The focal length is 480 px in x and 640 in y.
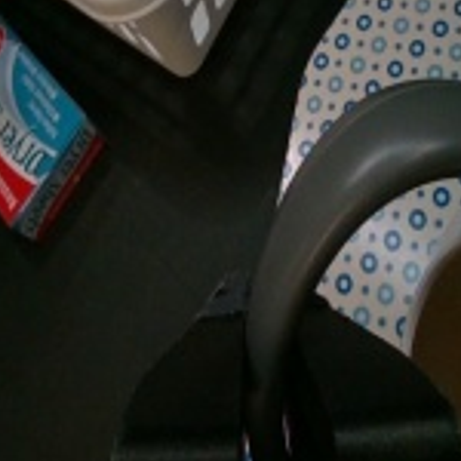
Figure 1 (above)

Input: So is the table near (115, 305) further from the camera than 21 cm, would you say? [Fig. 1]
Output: Yep.
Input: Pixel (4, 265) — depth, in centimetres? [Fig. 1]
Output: 36.8
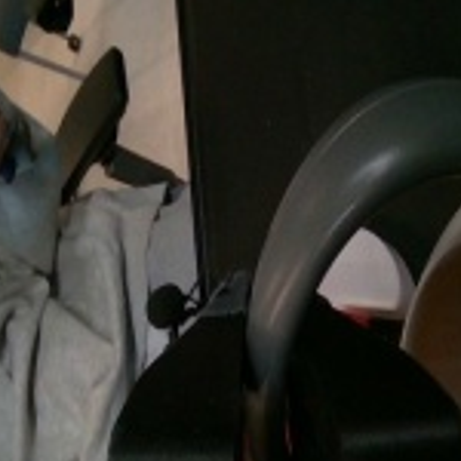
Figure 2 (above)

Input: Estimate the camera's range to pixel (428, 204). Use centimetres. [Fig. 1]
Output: 27.9
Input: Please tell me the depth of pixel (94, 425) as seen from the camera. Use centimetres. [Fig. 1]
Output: 31.8
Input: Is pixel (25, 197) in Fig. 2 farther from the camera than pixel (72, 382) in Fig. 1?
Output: Yep.
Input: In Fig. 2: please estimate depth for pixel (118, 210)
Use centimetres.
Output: 73.4
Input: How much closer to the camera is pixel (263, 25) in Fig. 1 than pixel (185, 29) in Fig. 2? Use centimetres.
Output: 6.6
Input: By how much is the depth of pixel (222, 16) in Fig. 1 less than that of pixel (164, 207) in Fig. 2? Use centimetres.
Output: 37.3
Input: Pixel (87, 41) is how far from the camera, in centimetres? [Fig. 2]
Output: 244.7
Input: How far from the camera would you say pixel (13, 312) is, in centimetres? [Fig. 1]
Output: 35.6
